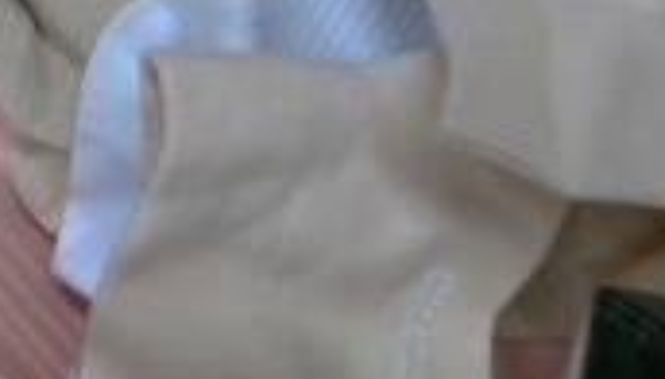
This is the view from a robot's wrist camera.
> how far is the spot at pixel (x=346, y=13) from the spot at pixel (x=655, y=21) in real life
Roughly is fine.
6 cm
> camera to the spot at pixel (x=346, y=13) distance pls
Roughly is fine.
18 cm
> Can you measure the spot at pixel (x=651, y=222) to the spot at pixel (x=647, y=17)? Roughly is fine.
4 cm
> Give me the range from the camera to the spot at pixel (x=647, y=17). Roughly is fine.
16 cm
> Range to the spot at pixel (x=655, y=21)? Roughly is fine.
16 cm
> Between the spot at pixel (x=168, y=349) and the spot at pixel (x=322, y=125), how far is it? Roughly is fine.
5 cm
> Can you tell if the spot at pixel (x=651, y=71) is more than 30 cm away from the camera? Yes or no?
no
